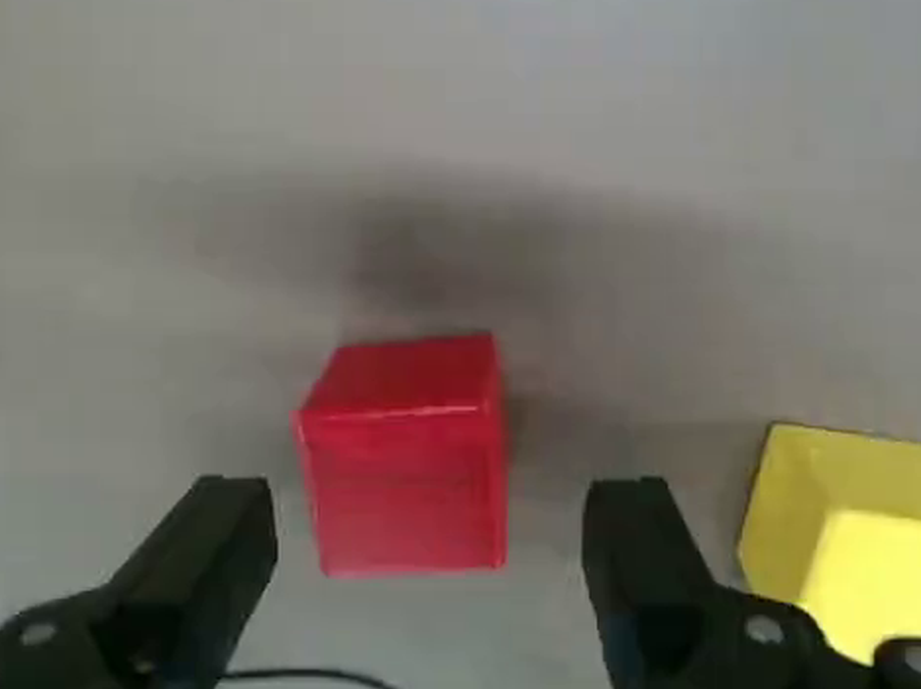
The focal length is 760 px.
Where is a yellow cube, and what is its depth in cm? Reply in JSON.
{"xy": [882, 542], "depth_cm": 18.8}
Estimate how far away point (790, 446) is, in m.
0.222
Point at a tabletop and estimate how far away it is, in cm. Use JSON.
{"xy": [440, 38], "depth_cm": 20.9}
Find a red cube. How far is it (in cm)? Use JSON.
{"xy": [407, 468], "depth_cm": 18.6}
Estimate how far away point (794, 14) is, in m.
0.204
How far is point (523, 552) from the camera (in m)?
0.252
